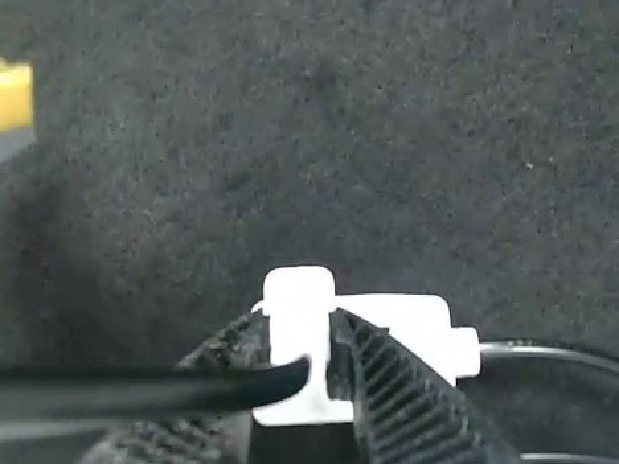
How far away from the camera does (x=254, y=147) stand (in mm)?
171

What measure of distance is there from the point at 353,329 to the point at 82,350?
0.081 metres

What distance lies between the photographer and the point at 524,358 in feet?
0.520

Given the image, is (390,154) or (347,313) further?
(390,154)

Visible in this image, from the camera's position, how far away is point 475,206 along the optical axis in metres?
0.166

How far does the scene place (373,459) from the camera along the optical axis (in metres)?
0.089

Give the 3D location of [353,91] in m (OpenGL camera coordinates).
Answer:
(0.013, 0.040, -0.173)

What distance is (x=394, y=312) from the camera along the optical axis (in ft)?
0.485

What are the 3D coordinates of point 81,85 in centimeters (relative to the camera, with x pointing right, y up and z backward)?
(-6.5, 4.2, -17.7)

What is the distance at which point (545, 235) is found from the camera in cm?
16.3

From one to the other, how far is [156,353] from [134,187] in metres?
0.047

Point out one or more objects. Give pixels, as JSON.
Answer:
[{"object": "white plug", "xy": [384, 320]}]

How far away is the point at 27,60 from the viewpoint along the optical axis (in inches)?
7.05

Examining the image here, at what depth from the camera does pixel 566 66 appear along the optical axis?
0.171 metres

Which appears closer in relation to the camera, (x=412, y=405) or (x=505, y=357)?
(x=412, y=405)

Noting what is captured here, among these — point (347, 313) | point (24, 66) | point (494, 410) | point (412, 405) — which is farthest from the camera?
point (24, 66)

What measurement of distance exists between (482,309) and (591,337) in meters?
0.030
